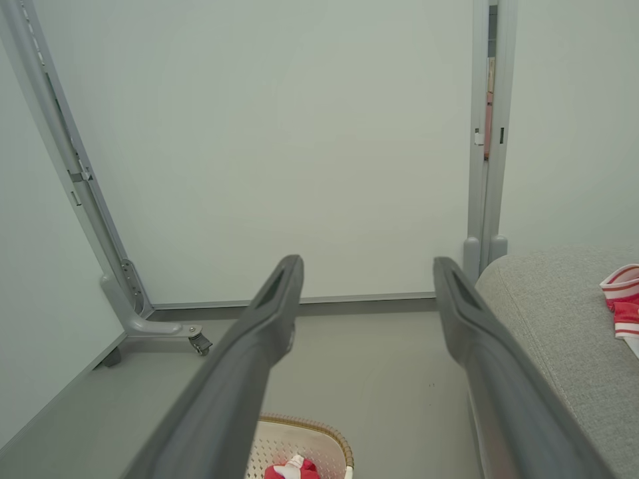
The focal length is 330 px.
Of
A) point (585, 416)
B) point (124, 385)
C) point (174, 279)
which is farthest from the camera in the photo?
point (174, 279)

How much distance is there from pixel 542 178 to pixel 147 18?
3.055 feet

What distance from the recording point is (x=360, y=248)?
2.760ft

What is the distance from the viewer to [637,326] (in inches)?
10.61

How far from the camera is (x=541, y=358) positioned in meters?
0.306

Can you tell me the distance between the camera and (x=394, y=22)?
0.633 metres

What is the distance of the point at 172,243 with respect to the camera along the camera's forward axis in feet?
3.069

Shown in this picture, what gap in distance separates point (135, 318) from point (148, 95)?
22.14 inches

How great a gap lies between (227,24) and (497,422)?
0.828 meters

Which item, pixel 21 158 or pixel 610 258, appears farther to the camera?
pixel 21 158

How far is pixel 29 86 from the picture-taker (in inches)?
27.88

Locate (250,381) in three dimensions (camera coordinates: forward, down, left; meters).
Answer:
(0.073, 0.031, 0.015)

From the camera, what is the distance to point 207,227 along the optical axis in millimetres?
895

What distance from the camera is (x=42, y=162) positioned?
2.387 ft

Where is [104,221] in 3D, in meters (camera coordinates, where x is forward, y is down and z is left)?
(0.916, -0.047, 0.566)

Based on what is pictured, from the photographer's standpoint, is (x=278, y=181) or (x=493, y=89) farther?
(x=278, y=181)

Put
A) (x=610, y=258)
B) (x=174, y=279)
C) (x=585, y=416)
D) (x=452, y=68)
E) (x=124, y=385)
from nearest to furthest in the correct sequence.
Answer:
(x=585, y=416)
(x=610, y=258)
(x=452, y=68)
(x=124, y=385)
(x=174, y=279)

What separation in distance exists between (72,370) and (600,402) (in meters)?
0.956

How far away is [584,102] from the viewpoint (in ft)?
2.010

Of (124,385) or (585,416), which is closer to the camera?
(585,416)

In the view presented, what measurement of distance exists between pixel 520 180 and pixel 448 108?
23.7 cm

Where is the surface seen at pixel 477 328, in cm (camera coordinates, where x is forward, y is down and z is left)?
(7.7, 2.2, -3.9)

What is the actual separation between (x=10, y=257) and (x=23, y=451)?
1.392 ft
